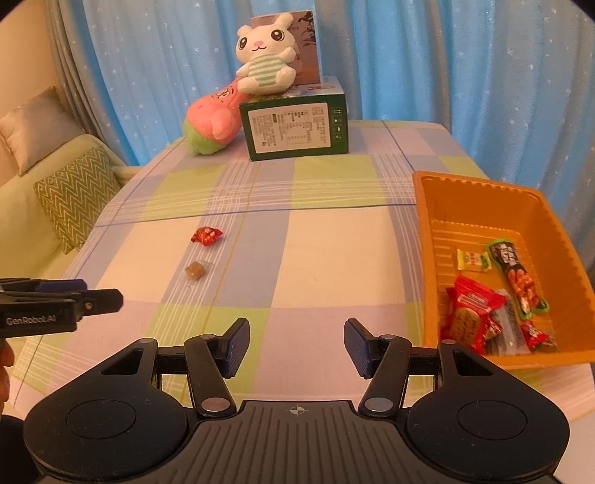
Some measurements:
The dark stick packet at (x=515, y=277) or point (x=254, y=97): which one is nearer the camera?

The dark stick packet at (x=515, y=277).

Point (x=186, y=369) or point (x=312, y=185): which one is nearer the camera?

Point (x=186, y=369).

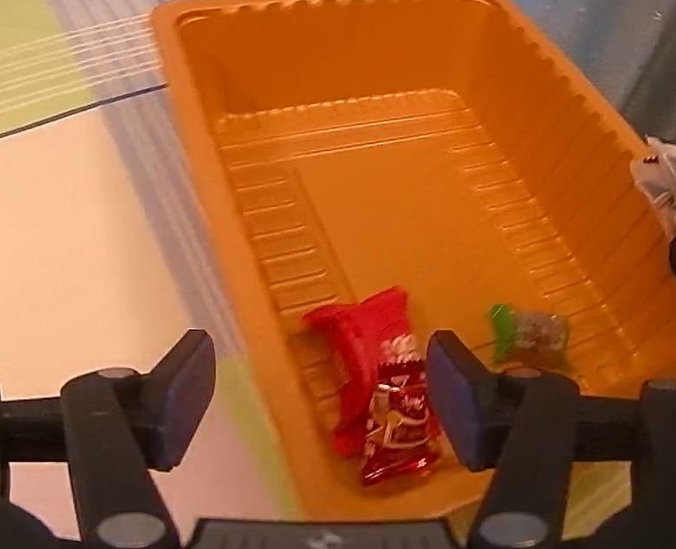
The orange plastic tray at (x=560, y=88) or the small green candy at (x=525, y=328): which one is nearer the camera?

The small green candy.

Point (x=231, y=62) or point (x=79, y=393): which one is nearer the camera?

Point (x=79, y=393).

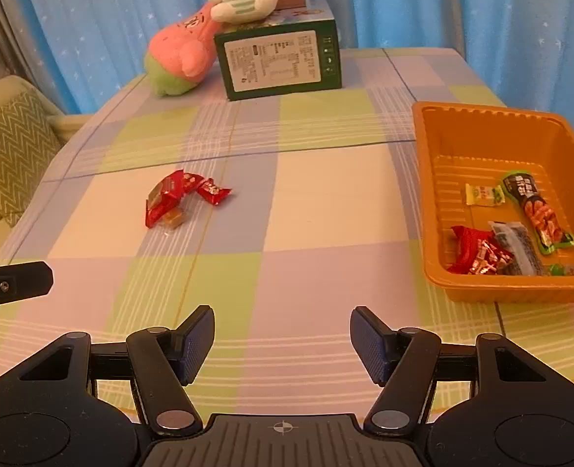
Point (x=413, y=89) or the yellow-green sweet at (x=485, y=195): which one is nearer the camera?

The yellow-green sweet at (x=485, y=195).

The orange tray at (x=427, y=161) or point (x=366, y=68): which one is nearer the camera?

The orange tray at (x=427, y=161).

